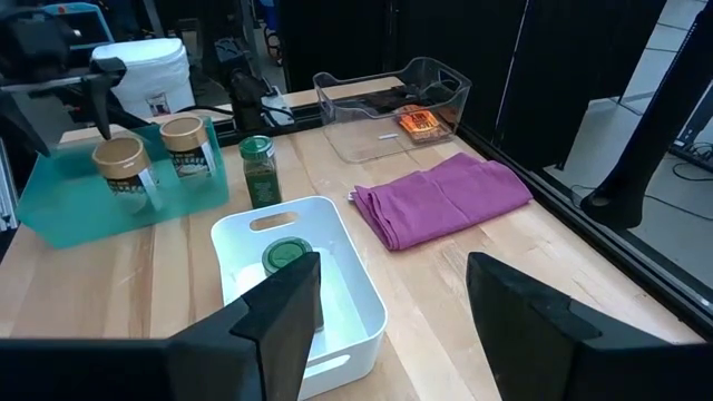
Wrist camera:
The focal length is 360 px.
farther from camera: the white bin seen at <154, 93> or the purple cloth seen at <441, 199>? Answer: the white bin
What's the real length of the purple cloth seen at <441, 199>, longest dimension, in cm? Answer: 24 centimetres
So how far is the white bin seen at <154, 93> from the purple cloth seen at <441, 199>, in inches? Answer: 75 inches
